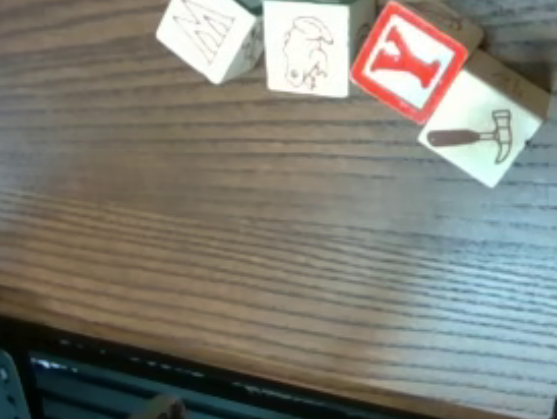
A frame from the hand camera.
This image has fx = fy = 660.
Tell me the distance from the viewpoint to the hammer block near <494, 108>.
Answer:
8.1 inches
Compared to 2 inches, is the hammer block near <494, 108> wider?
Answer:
No
